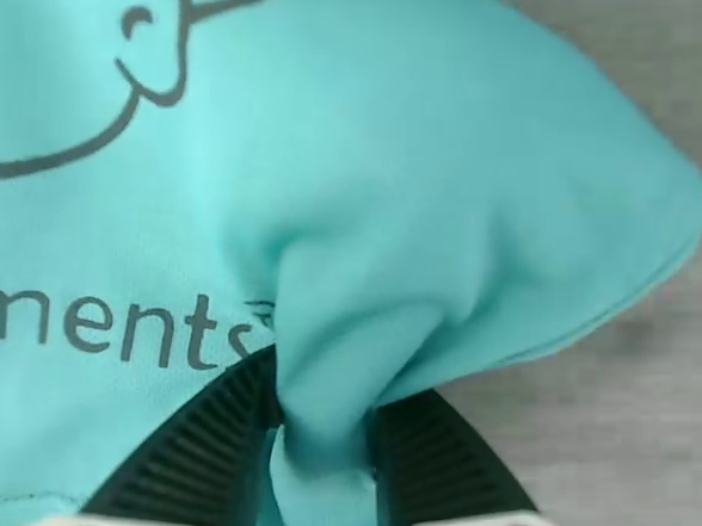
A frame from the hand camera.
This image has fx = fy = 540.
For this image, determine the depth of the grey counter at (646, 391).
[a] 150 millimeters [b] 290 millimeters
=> a
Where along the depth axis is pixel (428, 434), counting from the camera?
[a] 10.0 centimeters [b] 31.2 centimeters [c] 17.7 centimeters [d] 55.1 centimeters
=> a
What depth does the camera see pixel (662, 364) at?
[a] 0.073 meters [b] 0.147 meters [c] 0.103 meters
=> b
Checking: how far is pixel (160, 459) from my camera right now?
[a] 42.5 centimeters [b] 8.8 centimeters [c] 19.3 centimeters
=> b
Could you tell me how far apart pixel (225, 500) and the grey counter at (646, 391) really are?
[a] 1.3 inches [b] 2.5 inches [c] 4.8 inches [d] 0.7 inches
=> c
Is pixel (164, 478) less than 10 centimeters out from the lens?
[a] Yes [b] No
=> a
